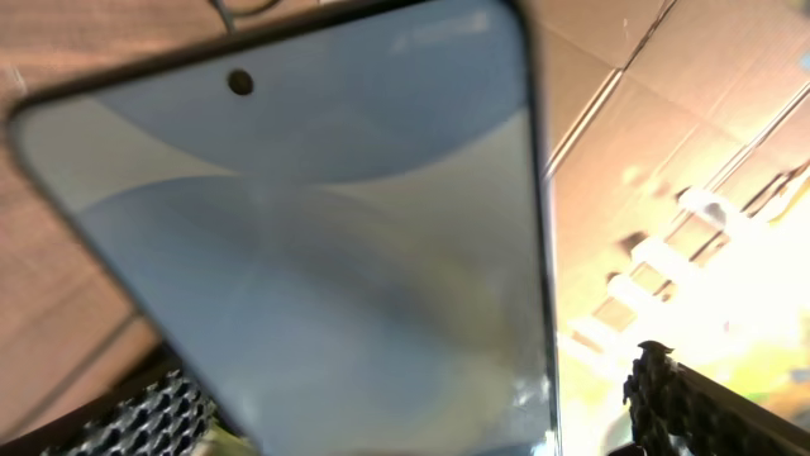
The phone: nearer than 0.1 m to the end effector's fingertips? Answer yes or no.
Yes

